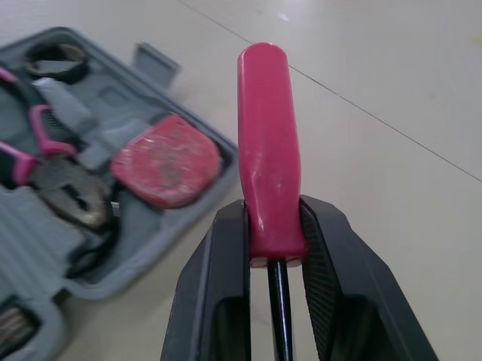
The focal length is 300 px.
Locate the tape measure located at column 165, row 162 first; is the pink-handled screwdriver located at column 267, row 151 on its left or right side in the image?

right

In comparison to the pink-handled screwdriver located at column 267, row 151, how is the tape measure located at column 165, row 162 placed relative to the camera: closer or farther?

farther

Would the tape measure located at column 165, row 162 turn out too wide for fingers spreading to 3 cm?

yes

